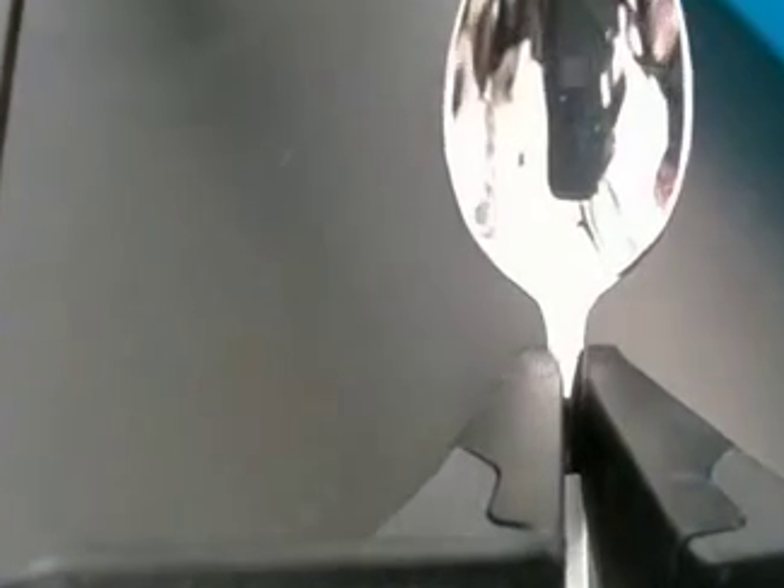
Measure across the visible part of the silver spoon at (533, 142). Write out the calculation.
Actual size ~ 3.6 cm
Opposite edges: (445, 142), (688, 142)
Size in the image = 688 - 445 = 243 px
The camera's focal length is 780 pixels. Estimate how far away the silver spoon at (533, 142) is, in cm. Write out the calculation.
Depth = focal length * actual size / size in the image = 780 * 3.6 / 243 = 11.6 cm
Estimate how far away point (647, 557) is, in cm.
7.2
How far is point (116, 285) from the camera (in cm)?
20.7
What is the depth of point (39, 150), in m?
0.22
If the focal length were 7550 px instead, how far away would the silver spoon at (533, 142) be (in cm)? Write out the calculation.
Depth = focal length * actual size / size in the image = 7550 * 3.6 / 243 = 111.9 cm
